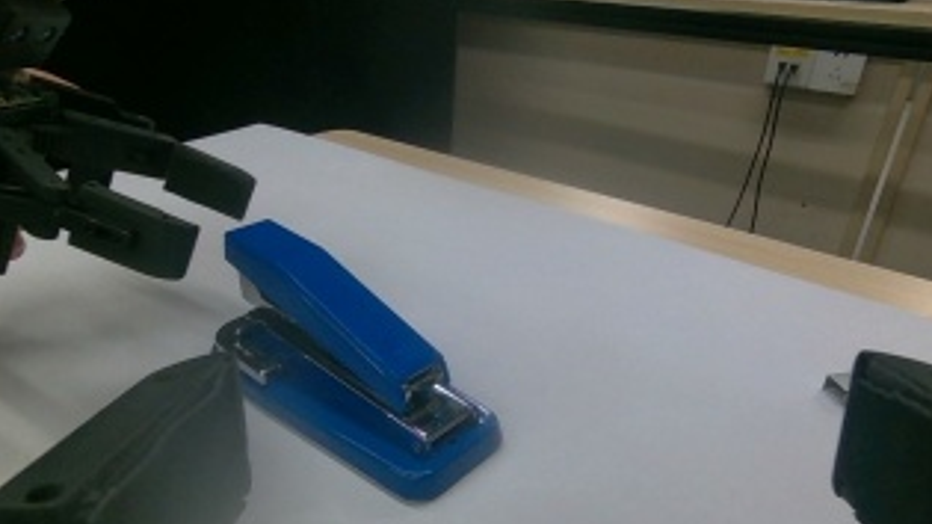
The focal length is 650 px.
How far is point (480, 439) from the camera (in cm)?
23.4
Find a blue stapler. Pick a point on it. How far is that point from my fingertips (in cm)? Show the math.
Where the fingertips would meet: pixel (532, 371), depth ≈ 11.2 cm
Blue stapler: pixel (344, 371), depth ≈ 24.6 cm
Forward = object depth - fingertip depth = 24.6 - 11.2 = 13.4 cm
Right of the fingertips ≈ -6.1 cm
Down from the fingertips ≈ 0.8 cm
Distance = √(forward² + right² + down²) = √(13.4² + (-6.1)² + 0.8²) = 14.7 cm
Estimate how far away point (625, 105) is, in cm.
148.5
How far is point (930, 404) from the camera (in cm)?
7.4
